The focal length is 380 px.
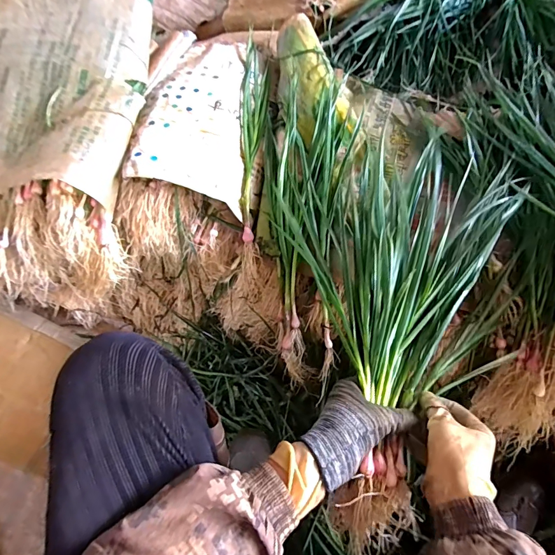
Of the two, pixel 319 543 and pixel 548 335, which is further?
pixel 319 543

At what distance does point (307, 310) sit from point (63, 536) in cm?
40.0

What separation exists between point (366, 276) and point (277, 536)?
1.001 feet

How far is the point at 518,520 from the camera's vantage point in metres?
0.55

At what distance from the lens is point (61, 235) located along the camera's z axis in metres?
0.56

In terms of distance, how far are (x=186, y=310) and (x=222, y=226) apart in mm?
179

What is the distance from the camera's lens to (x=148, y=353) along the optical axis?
0.36m

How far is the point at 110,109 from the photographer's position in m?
0.58

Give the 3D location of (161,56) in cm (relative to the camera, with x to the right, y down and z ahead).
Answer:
(-21.7, -41.6, 71.3)

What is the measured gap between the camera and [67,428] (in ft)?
1.05

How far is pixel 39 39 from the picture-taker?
2.035ft

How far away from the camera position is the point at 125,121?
1.961 ft

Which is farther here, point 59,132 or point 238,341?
point 238,341

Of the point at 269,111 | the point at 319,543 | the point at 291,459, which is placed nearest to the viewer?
the point at 291,459

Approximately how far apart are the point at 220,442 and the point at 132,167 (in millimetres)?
405

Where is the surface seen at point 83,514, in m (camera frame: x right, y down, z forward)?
(-0.160, 0.195, 0.312)

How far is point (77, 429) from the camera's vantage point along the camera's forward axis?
31.8 centimetres

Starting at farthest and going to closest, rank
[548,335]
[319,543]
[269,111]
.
[269,111] → [319,543] → [548,335]

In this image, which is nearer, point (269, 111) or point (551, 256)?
point (551, 256)

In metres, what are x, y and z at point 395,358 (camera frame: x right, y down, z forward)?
(0.133, 0.091, 0.428)

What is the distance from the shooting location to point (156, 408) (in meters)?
0.34

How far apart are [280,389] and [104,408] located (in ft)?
1.28

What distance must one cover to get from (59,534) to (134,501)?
0.07 meters
